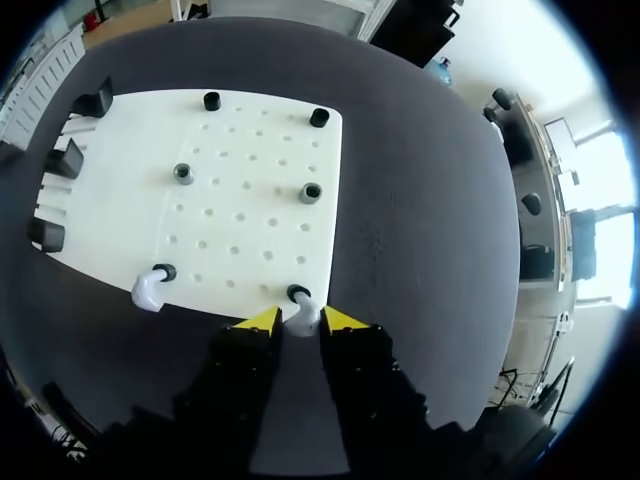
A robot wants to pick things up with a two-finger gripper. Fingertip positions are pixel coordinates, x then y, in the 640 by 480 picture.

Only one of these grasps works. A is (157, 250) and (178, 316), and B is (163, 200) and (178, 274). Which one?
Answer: A

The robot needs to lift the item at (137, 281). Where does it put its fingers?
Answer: [[167, 335], [168, 230]]

